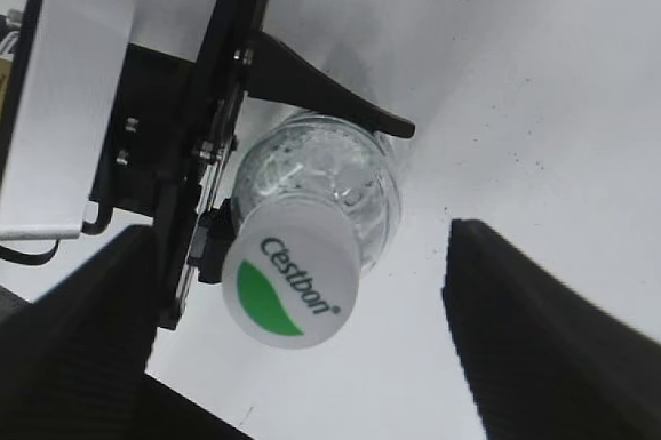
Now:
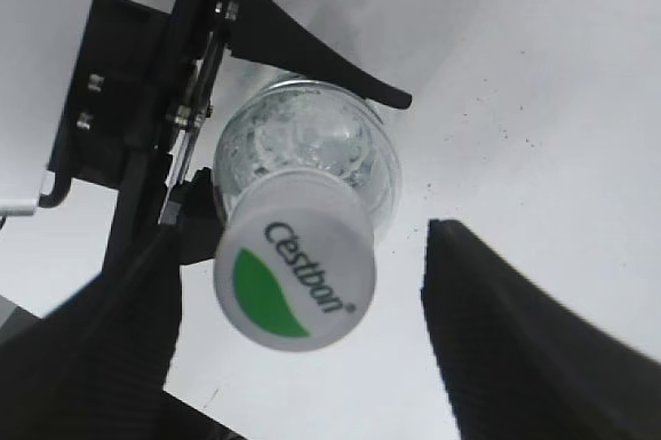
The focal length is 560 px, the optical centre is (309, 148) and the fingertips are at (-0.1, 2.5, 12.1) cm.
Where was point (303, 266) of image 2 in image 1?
[294, 274]
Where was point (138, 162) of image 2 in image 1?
[169, 192]
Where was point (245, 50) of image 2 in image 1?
[259, 92]
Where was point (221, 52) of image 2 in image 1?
[241, 92]
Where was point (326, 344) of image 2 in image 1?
[318, 342]
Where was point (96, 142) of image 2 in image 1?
[132, 175]
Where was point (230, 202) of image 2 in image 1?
[242, 224]
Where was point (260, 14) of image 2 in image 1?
[272, 59]
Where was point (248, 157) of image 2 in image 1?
[260, 183]
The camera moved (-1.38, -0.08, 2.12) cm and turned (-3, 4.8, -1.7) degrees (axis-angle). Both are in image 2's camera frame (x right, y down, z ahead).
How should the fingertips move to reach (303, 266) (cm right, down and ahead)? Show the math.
Same point in image 1: (294, 274)
Lens distortion: small
Without the rotation = (294, 274) rotated by (3, -4.8, 1.7) degrees = (244, 243)
Parallax in x = 244 - 303 = -59 px
Pixels from centre = 244 - 309 = -65 px
Depth = (focal length * move right - pixels from centre * move ahead) / parallax = (560 * (-1.38) - (-65) * 2.12) / (-59) = (-772.8 - (-137.8)) / (-59) = -635 / (-59) = 10.8 cm
Right of the camera = (x - centre x) * depth / focal length = (303 - 309) * 10.8 / 560 = -0.1 cm
Down from the camera = (y - centre y) * depth / focal length = (266 - 148) * 10.8 / 560 = 2.3 cm
From the fingertips = (right, down, depth) - fingertips = (-0.1, 2.3, 10.8) - (-0.1, 2.5, 12.1) = (0.0, -0.2, -1.3) cm
Between the fingers? yes
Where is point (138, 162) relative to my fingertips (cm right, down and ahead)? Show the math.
Same point in image 1: (169, 192)
Lens distortion: small
Without the rotation = (169, 192) rotated by (3, -4.8, 1.7) degrees = (118, 158)
Parallax in x = 118 - 138 = -20 px
Pixels from centre = 118 - 309 = -191 px
Depth = (focal length * move right - pixels from centre * move ahead) / parallax = (560 * (-1.38) - (-191) * 2.12) / (-20) = (-772.8 - (-404.92)) / (-20) = -367.88 / (-20) = 18.4 cm
Right of the camera = (x - centre x) * depth / focal length = (138 - 309) * 18.4 / 560 = -5.6 cm
Down from the camera = (y - centre y) * depth / focal length = (162 - 148) * 18.4 / 560 = 0.5 cm
From the fingertips = (right, down, depth) - fingertips = (-5.6, 0.5, 18.4) - (-0.1, 2.5, 12.1) = (-5.5, -2.0, 6.3) cm
Between the fingers? no
